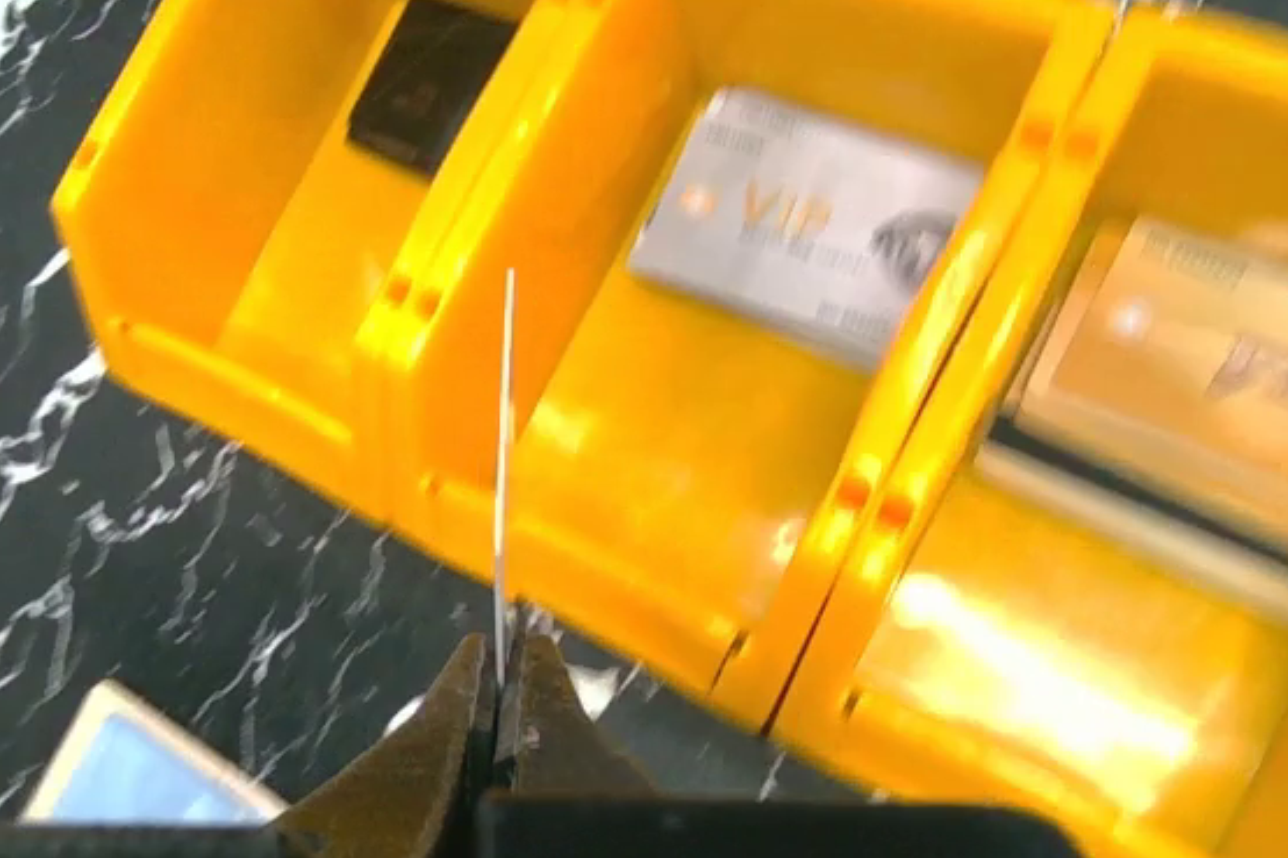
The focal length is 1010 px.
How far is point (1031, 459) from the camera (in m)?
0.265
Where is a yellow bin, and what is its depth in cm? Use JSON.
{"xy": [1284, 770], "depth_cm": 23.5}
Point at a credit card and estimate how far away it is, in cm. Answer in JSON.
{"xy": [805, 215], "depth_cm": 29.0}
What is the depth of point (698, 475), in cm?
29.8
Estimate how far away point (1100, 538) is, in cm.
26.5
